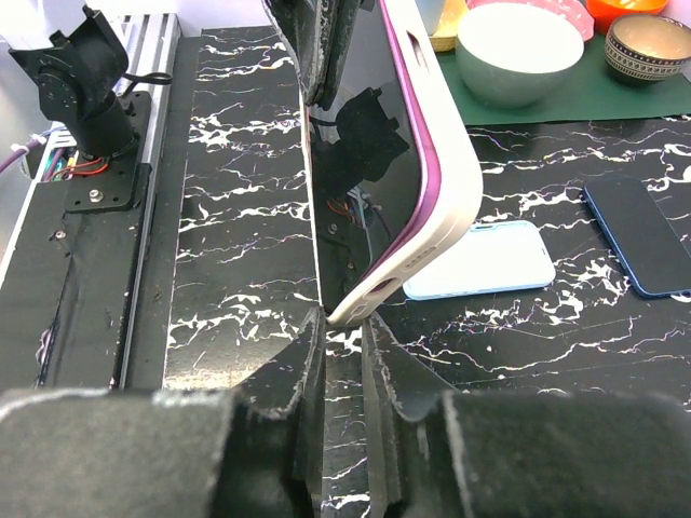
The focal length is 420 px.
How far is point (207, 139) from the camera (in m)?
0.522
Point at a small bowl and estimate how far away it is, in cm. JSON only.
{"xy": [516, 49], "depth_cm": 56.2}
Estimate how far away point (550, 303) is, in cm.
40.8
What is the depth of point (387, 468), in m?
0.055
